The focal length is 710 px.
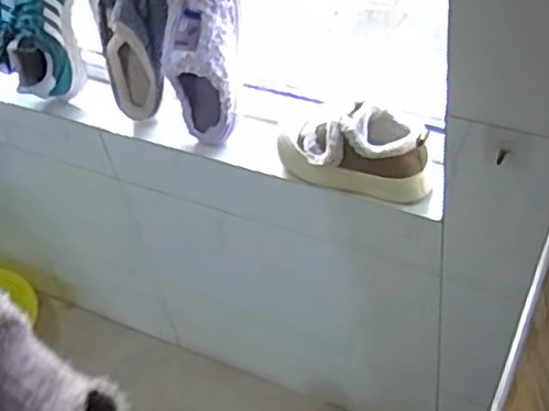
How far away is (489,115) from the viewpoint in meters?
0.802

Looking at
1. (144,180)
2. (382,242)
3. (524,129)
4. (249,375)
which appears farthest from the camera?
(249,375)

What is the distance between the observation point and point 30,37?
1.142 m

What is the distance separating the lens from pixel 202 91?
3.549ft

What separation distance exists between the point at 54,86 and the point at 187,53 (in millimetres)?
304

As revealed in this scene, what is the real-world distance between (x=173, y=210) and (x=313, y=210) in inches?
12.83

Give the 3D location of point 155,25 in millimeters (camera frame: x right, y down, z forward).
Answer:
(-177, -271, 1081)

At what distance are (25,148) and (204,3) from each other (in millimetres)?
520

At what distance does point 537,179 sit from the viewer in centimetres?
82.6

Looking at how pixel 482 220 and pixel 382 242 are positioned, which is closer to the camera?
pixel 482 220

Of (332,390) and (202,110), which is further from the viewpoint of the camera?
(332,390)

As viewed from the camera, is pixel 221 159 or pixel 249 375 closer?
pixel 221 159

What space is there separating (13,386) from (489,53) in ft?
1.980

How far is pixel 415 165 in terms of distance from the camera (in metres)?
0.951

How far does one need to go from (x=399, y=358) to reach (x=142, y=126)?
0.601m

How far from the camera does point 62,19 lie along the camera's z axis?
115.9cm

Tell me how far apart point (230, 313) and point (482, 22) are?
916 millimetres

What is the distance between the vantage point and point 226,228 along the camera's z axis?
1.297 metres

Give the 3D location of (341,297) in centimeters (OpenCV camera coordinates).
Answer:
(11.9, 15.9, 125.5)

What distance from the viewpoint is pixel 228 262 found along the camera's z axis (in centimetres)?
136.7

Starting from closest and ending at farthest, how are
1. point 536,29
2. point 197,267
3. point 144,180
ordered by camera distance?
point 536,29 < point 144,180 < point 197,267

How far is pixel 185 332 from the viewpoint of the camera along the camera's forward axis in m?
1.589

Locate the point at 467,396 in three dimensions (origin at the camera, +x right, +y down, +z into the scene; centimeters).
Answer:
(32.8, 32.3, 120.8)
